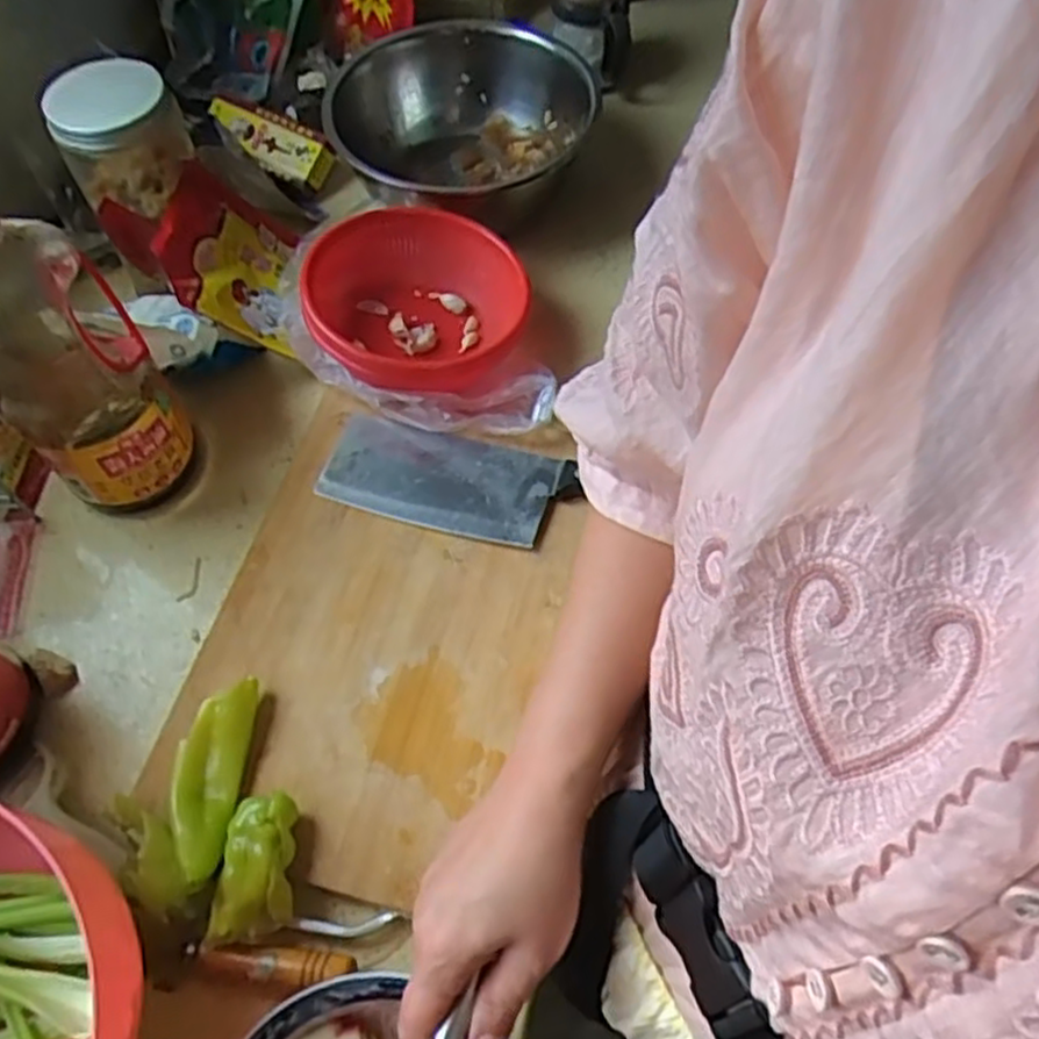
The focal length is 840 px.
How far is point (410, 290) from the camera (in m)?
0.620
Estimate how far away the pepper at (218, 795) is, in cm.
51.1
